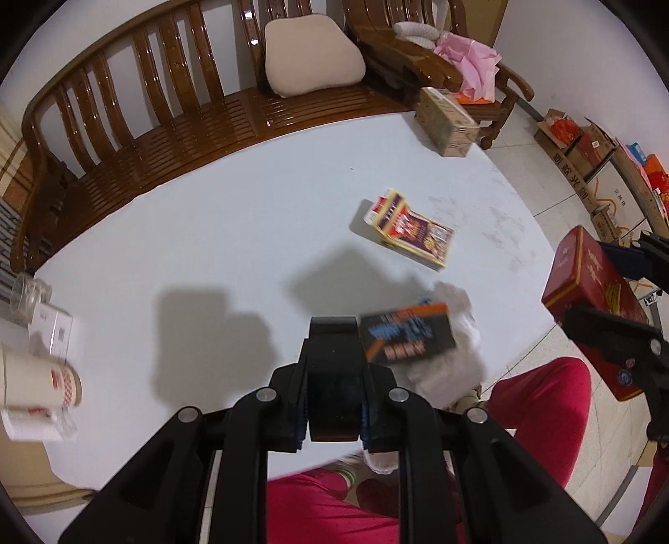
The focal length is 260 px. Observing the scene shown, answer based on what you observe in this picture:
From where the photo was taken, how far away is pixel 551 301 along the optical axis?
0.30m

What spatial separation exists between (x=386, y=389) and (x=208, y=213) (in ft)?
1.15

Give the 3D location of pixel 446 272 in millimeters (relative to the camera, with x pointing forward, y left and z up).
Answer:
(307, -146, 12)

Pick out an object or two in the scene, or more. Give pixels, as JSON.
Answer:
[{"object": "paper cup", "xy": [40, 383]}, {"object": "glass", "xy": [27, 289]}, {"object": "red cigarette pack", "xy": [594, 301]}, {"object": "white box", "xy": [52, 331]}]

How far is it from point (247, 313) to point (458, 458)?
26.8 centimetres

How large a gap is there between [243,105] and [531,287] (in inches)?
42.62

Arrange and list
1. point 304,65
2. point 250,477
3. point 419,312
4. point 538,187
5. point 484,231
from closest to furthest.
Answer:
point 250,477
point 419,312
point 484,231
point 304,65
point 538,187

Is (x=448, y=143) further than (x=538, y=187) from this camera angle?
No

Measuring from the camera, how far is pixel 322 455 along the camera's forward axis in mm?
233

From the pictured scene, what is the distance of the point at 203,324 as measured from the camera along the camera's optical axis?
0.28 m

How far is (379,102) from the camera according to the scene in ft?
2.58

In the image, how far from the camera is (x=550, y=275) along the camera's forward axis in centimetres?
31.3

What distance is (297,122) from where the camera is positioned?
2.436ft

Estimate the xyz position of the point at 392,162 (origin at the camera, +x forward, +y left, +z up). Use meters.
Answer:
(0.374, -0.097, 0.191)

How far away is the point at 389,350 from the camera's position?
0.22m

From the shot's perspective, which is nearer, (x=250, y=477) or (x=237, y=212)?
(x=250, y=477)

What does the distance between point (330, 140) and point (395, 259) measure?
0.795 feet

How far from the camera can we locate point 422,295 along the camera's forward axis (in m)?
0.30
